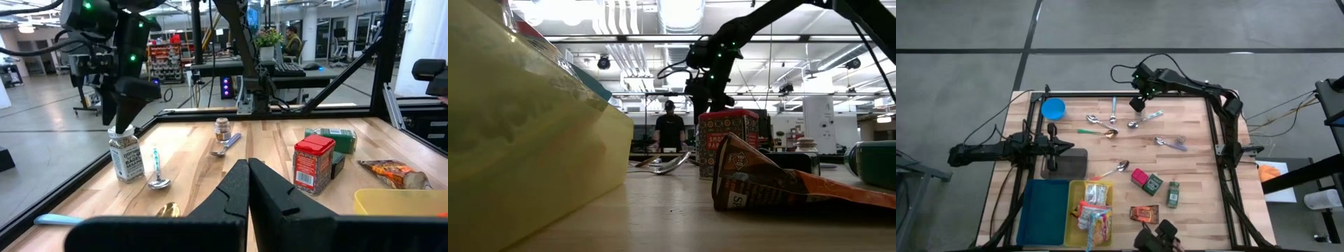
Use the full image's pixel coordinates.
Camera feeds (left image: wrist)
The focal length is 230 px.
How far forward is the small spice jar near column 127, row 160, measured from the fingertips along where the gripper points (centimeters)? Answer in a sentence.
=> Along where the gripper points, the separation between its tips and the small spice jar near column 127, row 160 is 28.9 cm.
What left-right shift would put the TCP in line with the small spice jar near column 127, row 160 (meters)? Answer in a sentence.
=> The lateral offset of the small spice jar near column 127, row 160 from the gripper fingertips is 0.201 m left.
